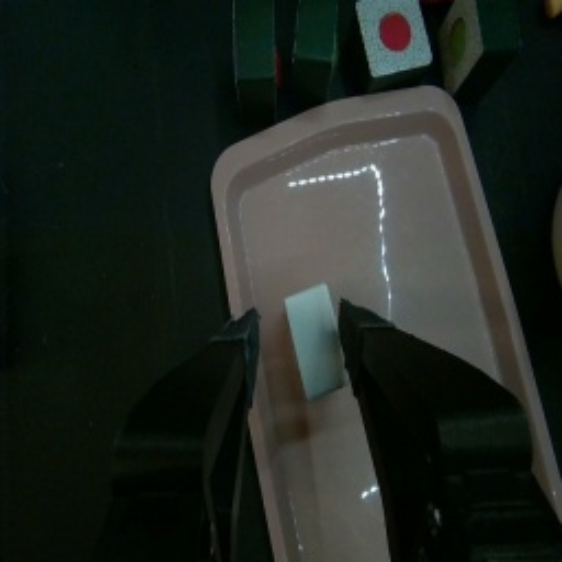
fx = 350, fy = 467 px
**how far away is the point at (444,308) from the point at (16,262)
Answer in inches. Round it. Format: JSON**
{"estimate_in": 10}

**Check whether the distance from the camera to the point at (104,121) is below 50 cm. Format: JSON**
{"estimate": true}

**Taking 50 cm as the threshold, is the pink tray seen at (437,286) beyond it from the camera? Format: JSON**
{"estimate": false}

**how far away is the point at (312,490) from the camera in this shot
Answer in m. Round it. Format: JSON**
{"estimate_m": 0.18}

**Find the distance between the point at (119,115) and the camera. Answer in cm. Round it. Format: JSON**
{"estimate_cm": 20}

